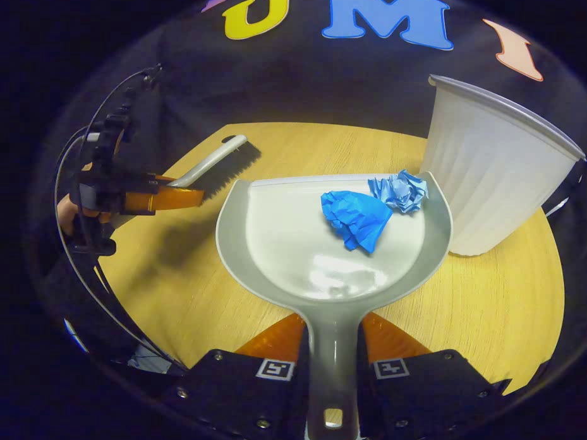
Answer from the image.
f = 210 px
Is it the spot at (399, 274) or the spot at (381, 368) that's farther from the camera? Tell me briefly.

The spot at (399, 274) is deeper.

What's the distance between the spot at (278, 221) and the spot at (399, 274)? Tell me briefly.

Just about 12.0 centimeters.

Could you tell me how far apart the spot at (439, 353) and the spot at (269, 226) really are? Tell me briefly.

Just about 17.4 centimeters.

